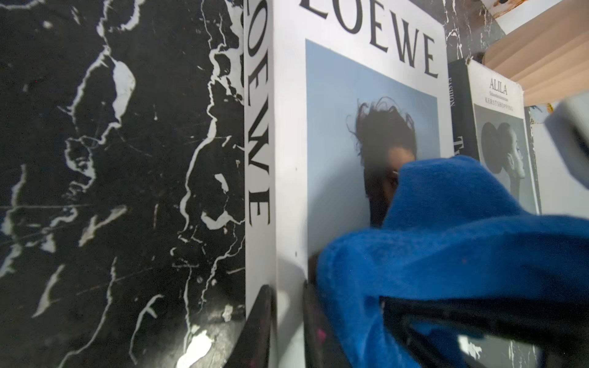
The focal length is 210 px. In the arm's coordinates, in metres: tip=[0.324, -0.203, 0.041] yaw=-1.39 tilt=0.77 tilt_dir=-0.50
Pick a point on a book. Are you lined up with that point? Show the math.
Book: pixel (334, 95)
Spot straight below the gripper: (289, 296)
Error right in the image ≈ 0.030 m
Error up in the image ≈ 0.097 m
Image right, in the arm's axes = (cos(yaw), sin(yaw)) = (cos(-1.39), sin(-1.39)) = (0.180, -0.984)
Image up, in the arm's axes = (-sin(yaw), cos(yaw)) = (0.984, 0.180)
Move = error right × image right + error up × image up = 0.030 × (0.180, -0.984) + 0.097 × (0.984, 0.180) = (0.101, -0.012) m
New position = tip + move = (0.324, -0.203) + (0.101, -0.012) = (0.425, -0.215) m
Length of the move = √(0.101² + (-0.012)²) = 0.102 m
Lined up (within 0.02 m)? 0.102 ≥ 0.02, so no
